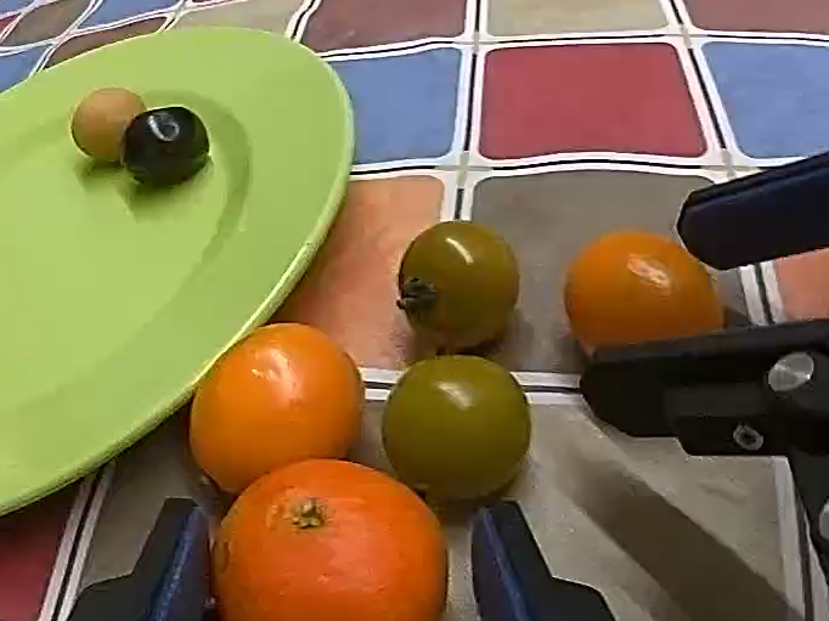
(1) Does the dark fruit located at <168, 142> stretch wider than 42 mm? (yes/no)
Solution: no
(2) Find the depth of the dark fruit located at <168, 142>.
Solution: 223 mm
